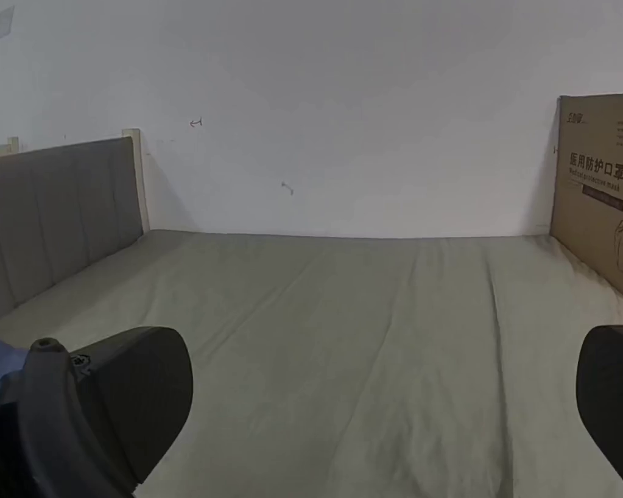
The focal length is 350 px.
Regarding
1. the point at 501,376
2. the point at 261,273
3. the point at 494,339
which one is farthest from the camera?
the point at 261,273

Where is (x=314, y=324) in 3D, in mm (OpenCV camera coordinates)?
(3, 151, 693)

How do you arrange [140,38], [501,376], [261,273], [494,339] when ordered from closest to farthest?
1. [501,376]
2. [494,339]
3. [261,273]
4. [140,38]

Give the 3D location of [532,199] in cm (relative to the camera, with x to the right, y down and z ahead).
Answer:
(74.6, -14.0, 100.3)

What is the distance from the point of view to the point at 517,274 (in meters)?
0.787

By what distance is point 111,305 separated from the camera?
2.464 feet

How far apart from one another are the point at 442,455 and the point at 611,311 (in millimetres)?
521

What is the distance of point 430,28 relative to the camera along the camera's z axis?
0.858 meters

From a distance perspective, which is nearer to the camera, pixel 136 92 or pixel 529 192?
pixel 529 192

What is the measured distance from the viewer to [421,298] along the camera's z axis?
29.60 inches

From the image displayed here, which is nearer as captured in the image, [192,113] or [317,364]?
[317,364]

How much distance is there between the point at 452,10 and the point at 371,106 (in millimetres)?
414

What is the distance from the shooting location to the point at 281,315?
2.399 ft

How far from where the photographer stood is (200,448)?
41.4 cm

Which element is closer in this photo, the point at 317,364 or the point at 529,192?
the point at 317,364

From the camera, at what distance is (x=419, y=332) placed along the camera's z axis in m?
0.634

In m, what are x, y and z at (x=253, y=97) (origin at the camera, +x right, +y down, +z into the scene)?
(-0.205, -0.484, 1.054)

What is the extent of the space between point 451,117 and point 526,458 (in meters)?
0.943

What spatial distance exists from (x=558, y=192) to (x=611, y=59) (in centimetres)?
53.2

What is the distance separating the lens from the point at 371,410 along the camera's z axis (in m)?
0.470

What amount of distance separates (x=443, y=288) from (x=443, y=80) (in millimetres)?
637

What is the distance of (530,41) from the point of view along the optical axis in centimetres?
79.5

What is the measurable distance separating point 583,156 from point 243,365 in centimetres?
103.5
